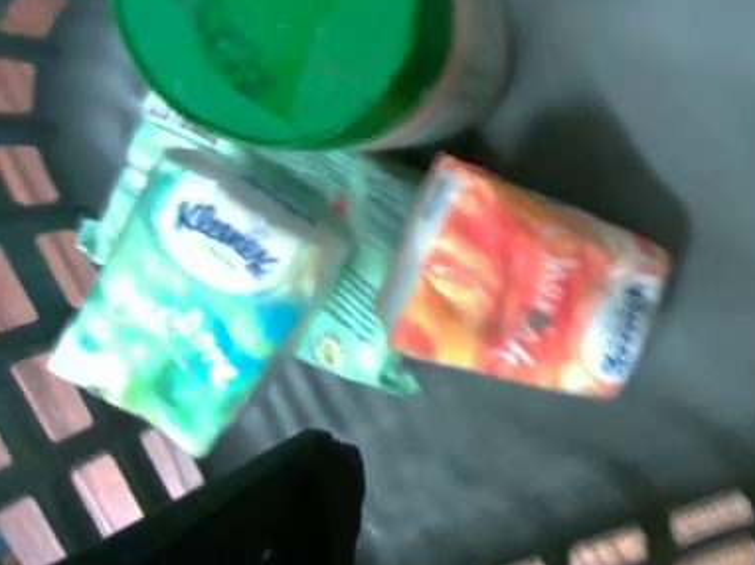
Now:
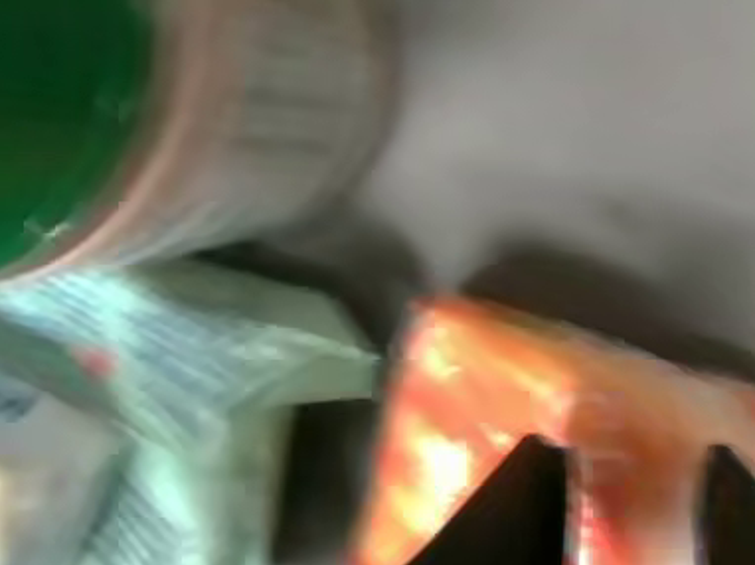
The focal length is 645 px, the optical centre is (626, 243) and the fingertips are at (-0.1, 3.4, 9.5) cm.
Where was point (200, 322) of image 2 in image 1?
[405, 185]
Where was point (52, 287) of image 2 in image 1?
[324, 158]
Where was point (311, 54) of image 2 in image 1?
[487, 51]
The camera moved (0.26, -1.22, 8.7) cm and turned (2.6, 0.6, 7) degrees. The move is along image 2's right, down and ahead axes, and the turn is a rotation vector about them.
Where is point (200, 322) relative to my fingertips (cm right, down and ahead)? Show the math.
Match in image 1: (405, 185)
Lens distortion: small
With the camera's turn undone = (405, 185) rotated by (-2.6, -0.6, -7) degrees = (394, 242)
Disparity in x = 394 − 200 = 194 px
Pixels from centre = 394 − 626 = -232 px
Depth = (focal length × move right − pixels from centre × move ahead) ÷ disparity = (645 × 0.26 − (-232) × 8.7) ÷ 194 = (167.7 − (-2018.4)) ÷ 194 = 2186.1 ÷ 194 = 11.3 cm
Right of the camera = (x − centre x) × depth ÷ focal length = (200 − 626) × 11.3 ÷ 645 = -7.5 cm
Down from the camera = (y − centre y) × depth ÷ focal length = (322 − 243) × 11.3 ÷ 645 = 1.4 cm
From the fingertips = (right, down, depth) − fingertips = (-7.5, 1.4, 11.3) − (-0.1, 3.4, 9.5) = (-7.4, -2.0, 1.8) cm
If I closed now, would that point be between the fingertips? no
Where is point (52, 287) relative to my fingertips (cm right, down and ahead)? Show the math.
Match in image 1: (324, 158)
Lens distortion: small
With the camera's turn undone = (324, 158) rotated by (-2.6, -0.6, -7) degrees = (311, 225)
Disparity in x = 311 − 52 = 259 px
Pixels from centre = 311 − 626 = -315 px
Depth = (focal length × move right − pixels from centre × move ahead) ÷ disparity = (645 × 0.26 − (-315) × 8.7) ÷ 259 = (167.7 − (-2740.5)) ÷ 259 = 2908.2 ÷ 259 = 11.2 cm
Right of the camera = (x − centre x) × depth ÷ focal length = (52 − 626) × 11.2 ÷ 645 = -10.0 cm
Down from the camera = (y − centre y) × depth ÷ focal length = (287 − 243) × 11.2 ÷ 645 = 0.8 cm
From the fingertips = (right, down, depth) − fingertips = (-10.0, 0.8, 11.2) − (-0.1, 3.4, 9.5) = (-9.9, -2.6, 1.7) cm
If I closed now, would that point be between the fingertips? no
